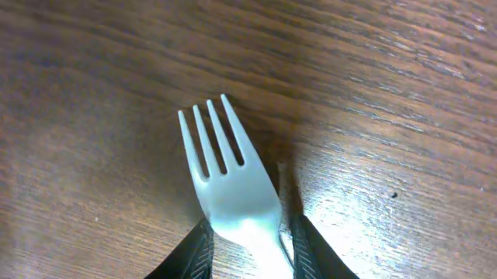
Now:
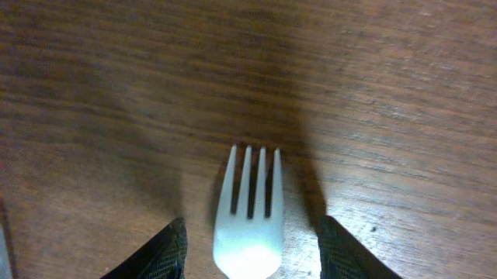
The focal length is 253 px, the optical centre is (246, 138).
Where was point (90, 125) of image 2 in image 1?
[94, 49]
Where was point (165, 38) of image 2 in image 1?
out of view
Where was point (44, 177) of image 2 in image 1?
[35, 107]
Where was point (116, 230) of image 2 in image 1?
[111, 175]
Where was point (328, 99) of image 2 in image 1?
[368, 42]
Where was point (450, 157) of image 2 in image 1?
[489, 121]
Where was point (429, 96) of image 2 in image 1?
[480, 48]
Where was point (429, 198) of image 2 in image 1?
[458, 165]
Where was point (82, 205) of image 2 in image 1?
[76, 143]
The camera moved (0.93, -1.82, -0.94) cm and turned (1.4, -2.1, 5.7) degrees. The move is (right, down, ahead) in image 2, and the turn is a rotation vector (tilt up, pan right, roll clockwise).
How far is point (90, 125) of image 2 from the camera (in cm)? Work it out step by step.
Same point in image 1: (94, 49)
Lens distortion: small
With the camera's turn undone = (94, 49) rotated by (-1.4, 2.1, -5.7) degrees = (100, 72)
Shift in y = 72 - 125 = -53 px
Pixels from centre = 72 - 138 = -66 px
Depth = (focal length * move down - pixels from centre * move ahead) / shift = (253 * (-1.82) - (-66) * (-0.94)) / (-53) = (-460.46 - 62.04) / (-53) = -522.5 / (-53) = 9.9 cm
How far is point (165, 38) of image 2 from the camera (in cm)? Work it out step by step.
Same point in image 1: out of view, so can't triangulate
Depth: about 8.5 cm
